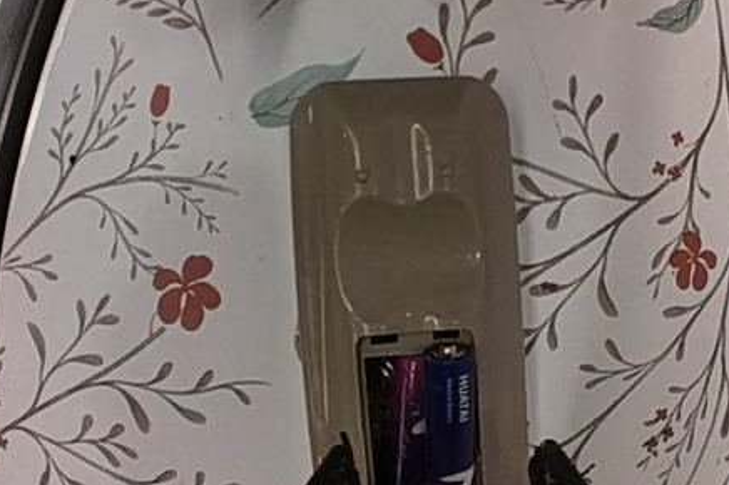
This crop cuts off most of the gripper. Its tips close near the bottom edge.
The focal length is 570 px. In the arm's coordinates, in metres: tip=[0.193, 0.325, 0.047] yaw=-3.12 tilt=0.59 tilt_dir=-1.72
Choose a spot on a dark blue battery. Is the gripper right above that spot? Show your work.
Dark blue battery: pixel (450, 360)
Going straight down, the gripper lands at: (435, 443)
Gap right in the image ≈ 0.003 m
Gap up in the image ≈ 0.018 m
Image right, in the arm's axes = (cos(yaw), sin(yaw)) = (cos(-3.12), sin(-3.12)) = (-1.000, -0.022)
Image up, in the arm's axes = (-sin(yaw), cos(yaw)) = (0.022, -1.000)
Move = gap right * image right + gap up * image up = 0.003 * (-1.000, -0.022) + 0.018 * (0.022, -1.000) = (-0.003, -0.018) m
New position = tip + move = (0.193, 0.325) + (-0.003, -0.018) = (0.190, 0.307) m
Length of the move = sqrt((-0.003)^2 + (-0.018)^2) = 0.018 m
Lined up (within 0.02 m)? 0.018 < 0.02, so yes
